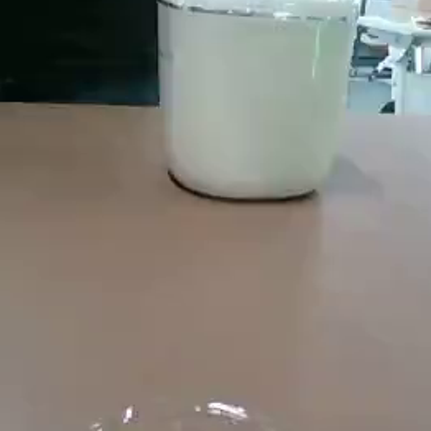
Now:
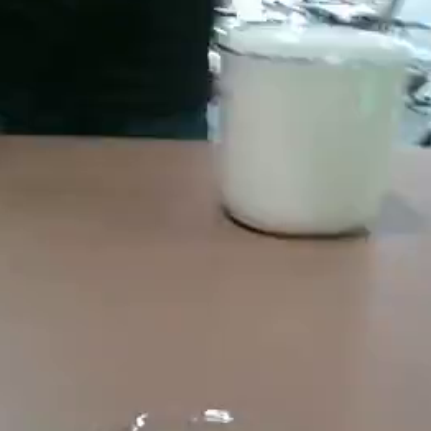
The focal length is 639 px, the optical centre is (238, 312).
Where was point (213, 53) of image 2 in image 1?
[159, 12]
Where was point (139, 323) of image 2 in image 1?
[74, 293]
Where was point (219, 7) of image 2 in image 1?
out of view
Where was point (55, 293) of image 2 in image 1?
out of view
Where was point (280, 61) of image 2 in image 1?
[223, 16]
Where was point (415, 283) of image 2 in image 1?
[366, 248]
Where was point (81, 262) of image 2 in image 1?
[16, 231]
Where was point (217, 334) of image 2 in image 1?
[158, 303]
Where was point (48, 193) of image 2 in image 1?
out of view
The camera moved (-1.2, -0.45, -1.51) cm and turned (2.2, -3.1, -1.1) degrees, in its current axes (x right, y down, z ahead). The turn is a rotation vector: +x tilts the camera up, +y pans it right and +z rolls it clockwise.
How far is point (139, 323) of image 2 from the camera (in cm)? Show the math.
In image 1: (74, 293)
Lens distortion: small
Without the rotation = (74, 293) rotated by (-2.2, 3.1, 1.1) degrees = (111, 315)
Shift in x = 111 - 139 = -28 px
Pixels from centre = 111 - 238 = -127 px
Depth = (focal length · move right - pixels from centre · move ahead) / shift = (639 · (-1.2) - (-127) · (-1.51)) / (-28) = (-766.8 - 191.77) / (-28) = -958.57 / (-28) = 34.2 cm
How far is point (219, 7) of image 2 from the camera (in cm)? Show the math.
In image 1: out of view, so can't triangulate
Depth ≈ 78.7 cm
